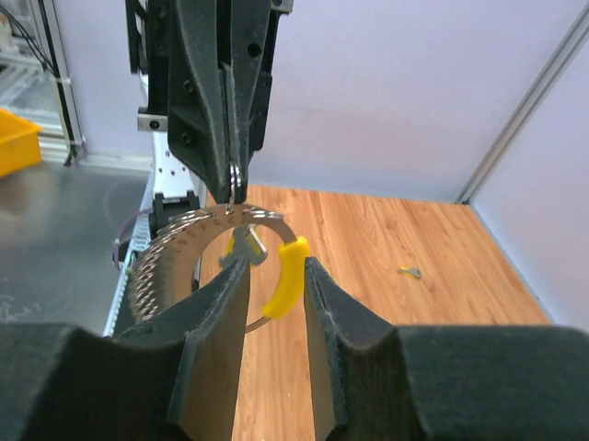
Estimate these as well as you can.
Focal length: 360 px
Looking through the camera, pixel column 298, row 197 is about 0.865 m away.
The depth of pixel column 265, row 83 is 0.223 m.
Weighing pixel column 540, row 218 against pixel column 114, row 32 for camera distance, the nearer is pixel column 114, row 32.
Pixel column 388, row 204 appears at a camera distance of 0.919 m.
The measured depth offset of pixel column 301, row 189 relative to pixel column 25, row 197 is 0.210 m.
